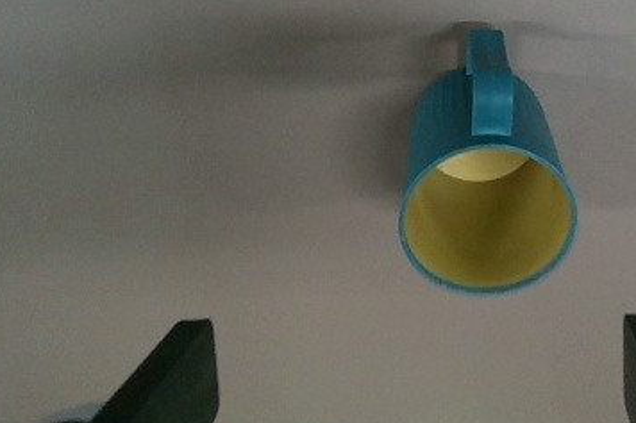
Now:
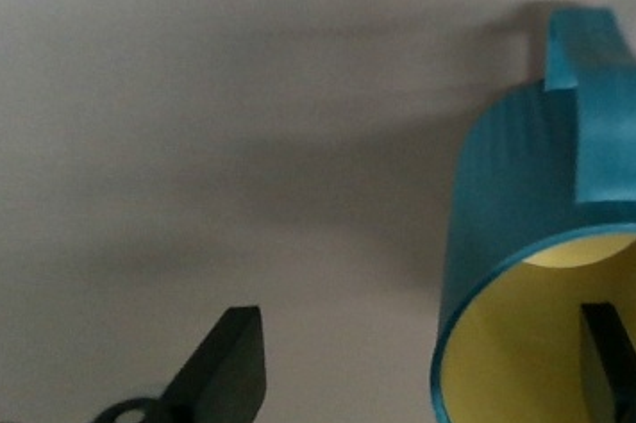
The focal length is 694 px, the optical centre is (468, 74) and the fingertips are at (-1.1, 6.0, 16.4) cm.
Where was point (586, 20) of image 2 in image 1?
[486, 38]
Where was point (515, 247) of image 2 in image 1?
[439, 155]
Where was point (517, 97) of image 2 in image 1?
[449, 78]
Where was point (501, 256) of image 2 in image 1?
[432, 159]
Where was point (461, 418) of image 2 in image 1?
[408, 238]
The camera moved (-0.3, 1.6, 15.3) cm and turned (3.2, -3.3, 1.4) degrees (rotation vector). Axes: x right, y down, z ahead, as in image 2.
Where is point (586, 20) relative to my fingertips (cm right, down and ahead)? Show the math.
In image 1: (486, 38)
Lens distortion: small
Without the rotation = (486, 38) rotated by (-3.2, 3.3, -1.4) degrees = (526, 76)
Parallax in x = 526 - 586 = -60 px
Pixels from centre = 526 - 468 = 58 px
Depth = (focal length * move right - pixels from centre * move ahead) / parallax = (694 * (-0.3) - 58 * 15.3) / (-60) = (-208.2 - 887.4) / (-60) = -1095.6 / (-60) = 18.3 cm
Right of the camera = (x - centre x) * depth / focal length = (586 - 468) * 18.3 / 694 = 3.1 cm
Down from the camera = (y - centre y) * depth / focal length = (20 - 74) * 18.3 / 694 = -1.4 cm
From the fingertips = (right, down, depth) - fingertips = (3.1, -1.4, 18.3) - (-1.1, 6.0, 16.4) = (4.2, -7.4, 1.9) cm
Would closing now pinch that exact spot? no
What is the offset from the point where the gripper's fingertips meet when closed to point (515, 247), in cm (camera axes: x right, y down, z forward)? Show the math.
In image 1: (439, 155)
Lens distortion: small
Without the rotation = (439, 155) rotated by (-3.2, 3.3, -1.4) degrees = (481, 195)
Parallax in y = 195 - 247 = -52 px
Pixels from centre = 195 - 74 = 121 px
Depth = (focal length * move down - pixels from centre * move ahead) / parallax = (694 * 1.6 - 121 * 15.3) / (-52) = (1110.4 - 1851.3) / (-52) = -740.9 / (-52) = 14.2 cm
Right of the camera = (x - centre x) * depth / focal length = (515 - 468) * 14.2 / 694 = 1.0 cm
Down from the camera = (y - centre y) * depth / focal length = (247 - 74) * 14.2 / 694 = 3.5 cm
From the fingertips = (right, down, depth) - fingertips = (1.0, 3.5, 14.2) - (-1.1, 6.0, 16.4) = (2.1, -2.5, -2.2) cm
Would closing now pinch that exact spot? no
